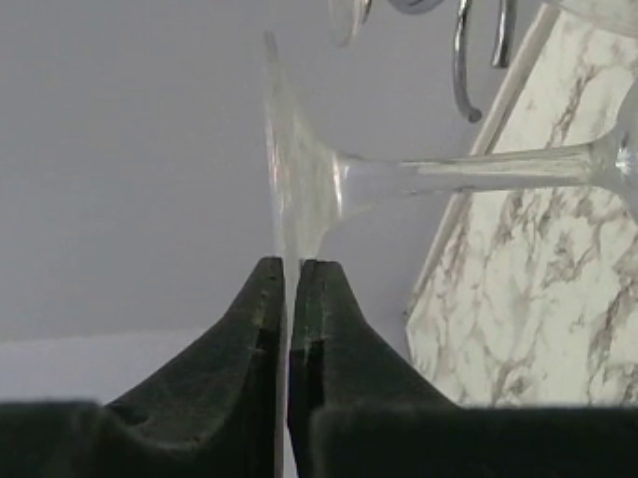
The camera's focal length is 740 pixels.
### From where this photo was taken, how far away is pixel (263, 251)? (Unit: cm) Number only.
93.4

### Between pixel (624, 213) and pixel (263, 251), how far is it? (Unit: cm) Number only.
50.1

### Compare pixel (624, 213) with pixel (174, 152): which one is closer to the camera?
pixel (624, 213)

### Give me the range from the camera to pixel (510, 391). (Unit: cm) Number only.
72.8

### Find the depth of pixel (413, 249). (Unit: cm) Number only.
97.1

### How far back from the lens is pixel (403, 350)? (Unit: cm) Number only.
107.0

